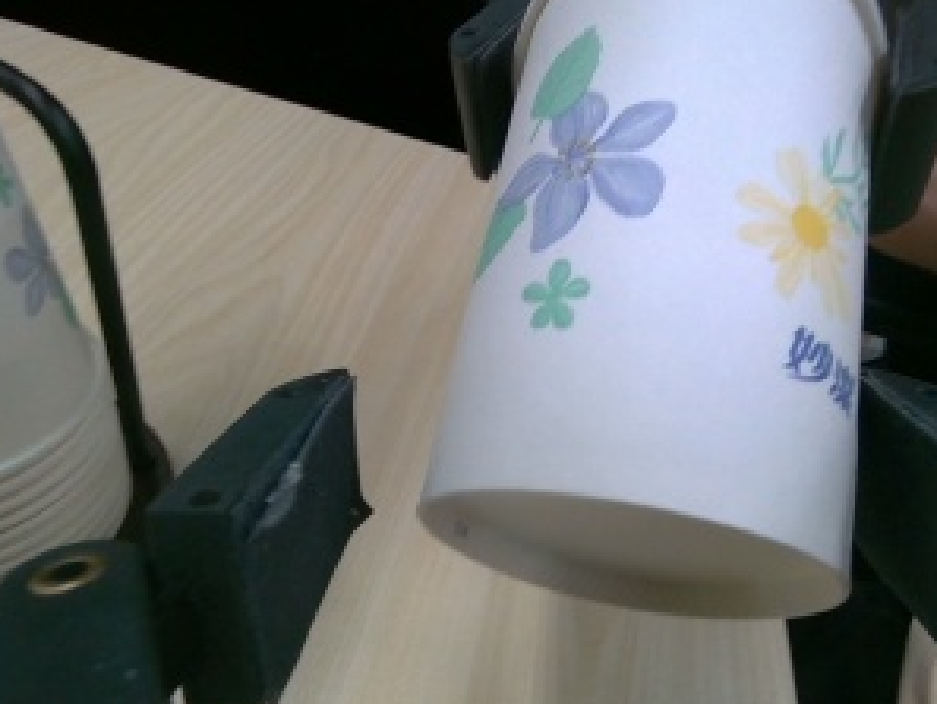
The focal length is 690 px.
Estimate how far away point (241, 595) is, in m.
0.069
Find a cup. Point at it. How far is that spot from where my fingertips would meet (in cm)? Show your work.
Where the fingertips would meet: at (592, 412), depth ≈ 11.4 cm
Cup: at (670, 285), depth ≈ 7.8 cm
Ahead = object depth − fingertip depth = 7.8 − 11.4 = -3.6 cm
Right of the fingertips ≈ 0.6 cm
Down from the fingertips ≈ -1.7 cm
Total distance = √(ahead² + right² + down²) = √((-3.6)² + 0.6² + (-1.7)²) = 4.0 cm
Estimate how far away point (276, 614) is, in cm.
7.5
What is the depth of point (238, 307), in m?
0.306
